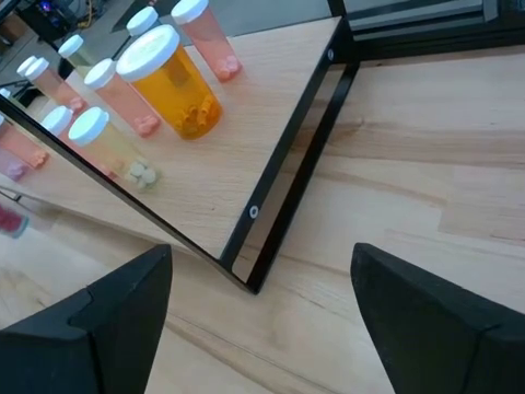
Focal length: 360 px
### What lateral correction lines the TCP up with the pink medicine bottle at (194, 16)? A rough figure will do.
Left 3 centimeters.

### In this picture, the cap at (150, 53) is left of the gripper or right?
Left.

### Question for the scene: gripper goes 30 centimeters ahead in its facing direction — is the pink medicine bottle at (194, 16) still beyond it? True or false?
False.

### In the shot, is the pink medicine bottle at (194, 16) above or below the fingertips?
Above.

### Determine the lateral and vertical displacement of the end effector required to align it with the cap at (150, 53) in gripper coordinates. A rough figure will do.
Left 5 centimeters, up 6 centimeters.

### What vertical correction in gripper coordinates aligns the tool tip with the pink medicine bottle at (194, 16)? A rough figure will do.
Up 8 centimeters.

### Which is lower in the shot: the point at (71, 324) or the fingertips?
The point at (71, 324).

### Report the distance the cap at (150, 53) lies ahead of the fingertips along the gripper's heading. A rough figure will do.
11 centimeters.

